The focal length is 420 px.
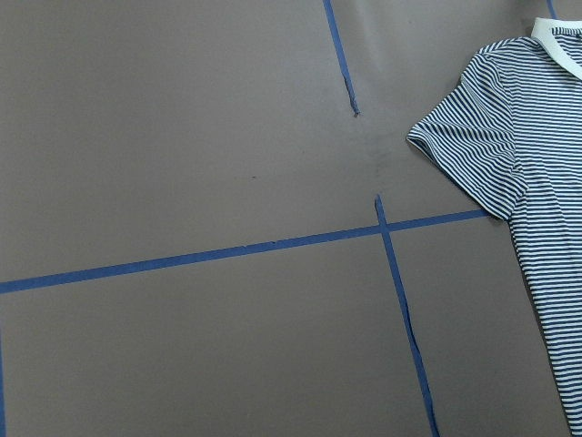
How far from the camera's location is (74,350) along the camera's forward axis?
38.7cm

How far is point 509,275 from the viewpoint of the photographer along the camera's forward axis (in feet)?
1.735

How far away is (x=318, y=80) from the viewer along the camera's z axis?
0.530 m

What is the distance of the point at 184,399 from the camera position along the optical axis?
401 mm

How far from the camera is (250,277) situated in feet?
1.461

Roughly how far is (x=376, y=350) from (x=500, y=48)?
1.577ft

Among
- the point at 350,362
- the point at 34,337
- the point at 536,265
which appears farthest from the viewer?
the point at 536,265

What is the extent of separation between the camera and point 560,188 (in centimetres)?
58.6

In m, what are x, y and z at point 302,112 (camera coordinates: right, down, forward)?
(0.013, -0.131, 0.512)

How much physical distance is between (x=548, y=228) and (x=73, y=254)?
573 mm

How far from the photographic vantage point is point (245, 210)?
462mm

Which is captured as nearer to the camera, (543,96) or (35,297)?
(35,297)

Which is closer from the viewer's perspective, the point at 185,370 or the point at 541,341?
the point at 185,370

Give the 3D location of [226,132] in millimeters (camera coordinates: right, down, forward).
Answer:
(-73, -100, 480)

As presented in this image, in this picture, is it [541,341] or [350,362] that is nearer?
[350,362]

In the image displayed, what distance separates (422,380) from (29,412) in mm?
385

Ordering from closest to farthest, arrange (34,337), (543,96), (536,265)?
(34,337)
(536,265)
(543,96)

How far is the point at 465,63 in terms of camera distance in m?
0.604

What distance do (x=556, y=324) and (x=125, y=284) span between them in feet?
1.671

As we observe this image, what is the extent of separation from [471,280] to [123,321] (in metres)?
0.395

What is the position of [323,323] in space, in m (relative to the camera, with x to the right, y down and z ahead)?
(0.034, 0.110, 0.452)

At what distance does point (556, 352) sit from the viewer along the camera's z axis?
0.516 meters

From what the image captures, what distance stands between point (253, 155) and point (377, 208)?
6.31 inches
